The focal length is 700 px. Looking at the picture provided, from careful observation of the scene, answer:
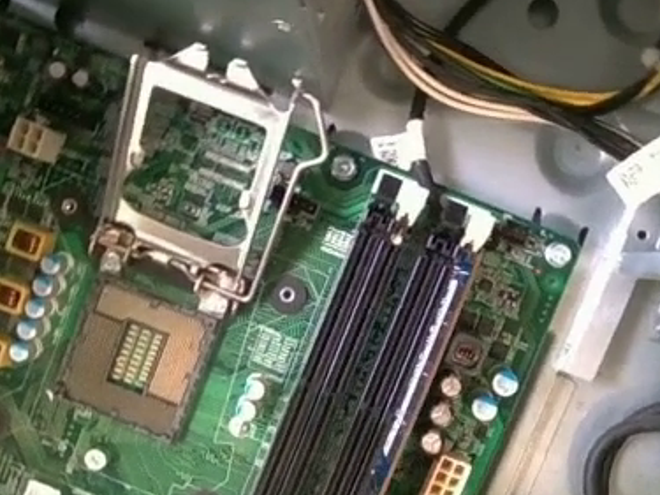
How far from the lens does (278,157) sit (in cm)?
19.9

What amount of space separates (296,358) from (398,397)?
0.035 meters

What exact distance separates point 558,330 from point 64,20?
0.625ft

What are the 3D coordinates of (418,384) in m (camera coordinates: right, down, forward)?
(0.024, 0.038, 0.190)

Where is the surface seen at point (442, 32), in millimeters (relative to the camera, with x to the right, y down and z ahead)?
(34, -64, 215)

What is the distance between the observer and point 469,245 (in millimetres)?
207

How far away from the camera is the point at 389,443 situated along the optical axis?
194 mm

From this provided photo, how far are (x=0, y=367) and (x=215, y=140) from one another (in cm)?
10.2

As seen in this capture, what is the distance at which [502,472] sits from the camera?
229 millimetres

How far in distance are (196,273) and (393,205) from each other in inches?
2.51

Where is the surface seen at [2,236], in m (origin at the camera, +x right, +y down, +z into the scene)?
(-0.105, -0.003, 0.225)

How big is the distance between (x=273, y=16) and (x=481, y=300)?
4.40 inches

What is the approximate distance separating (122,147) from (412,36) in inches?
3.61

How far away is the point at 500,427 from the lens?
0.219 m

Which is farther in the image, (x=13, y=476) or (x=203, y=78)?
(x=13, y=476)

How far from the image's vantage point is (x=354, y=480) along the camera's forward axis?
0.215 meters

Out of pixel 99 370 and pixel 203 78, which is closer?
pixel 203 78

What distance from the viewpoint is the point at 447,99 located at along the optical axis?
221mm

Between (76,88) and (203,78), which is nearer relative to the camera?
(203,78)

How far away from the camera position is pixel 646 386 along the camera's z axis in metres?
0.232

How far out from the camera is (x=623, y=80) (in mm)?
230
